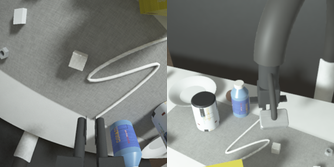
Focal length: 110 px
Q1. Camera-to-bottle at pixel column 126, row 145 range (inches)?
A1. Approximately 6.9 inches.

Q2. Work out how much farther the plate at pixel column 154, row 148 lies from the camera than the nut at pixel column 1, row 53 does. I need it in inches.
A2. That's about 5.2 inches.

Q3. Distance from camera: which is greater, pixel column 157, row 55 or pixel column 22, row 119?
A3. Pixel column 22, row 119 is the more distant one.

Q4. For the log: distance between the nut at pixel column 1, row 53 and the bottle at pixel column 126, row 145 (inches)?
A4. About 11.6 inches.

Q5. Pixel column 129, row 77 vs pixel column 147, row 38: is the first one farther from the camera?
A5. Yes

Q6. Compute the depth of pixel column 73, row 54 in camera coordinates. I need it in inches.
A6. Its depth is about 6.0 inches.

